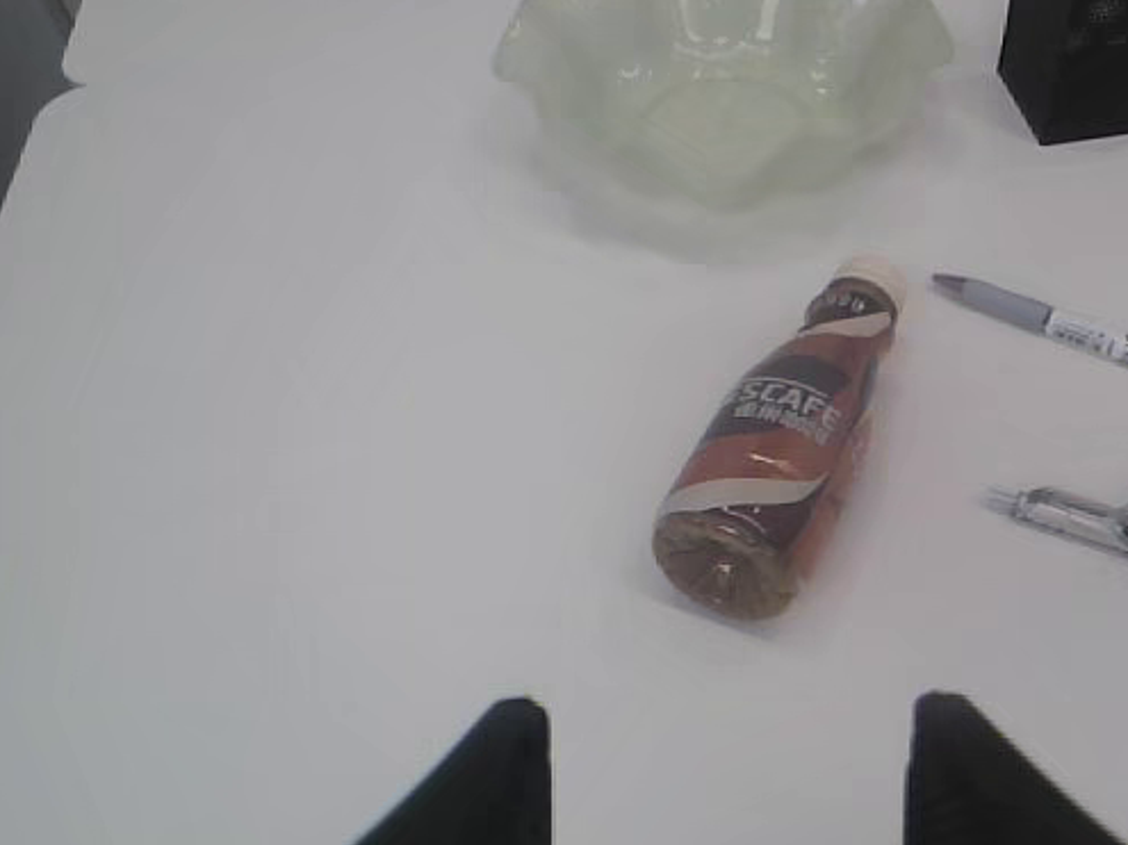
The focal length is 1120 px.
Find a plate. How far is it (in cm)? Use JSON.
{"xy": [718, 89], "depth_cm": 61.5}
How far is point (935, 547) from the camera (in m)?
0.428
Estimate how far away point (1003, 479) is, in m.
0.447
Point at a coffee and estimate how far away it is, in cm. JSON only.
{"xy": [775, 452], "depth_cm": 38.4}
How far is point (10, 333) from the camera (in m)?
0.516
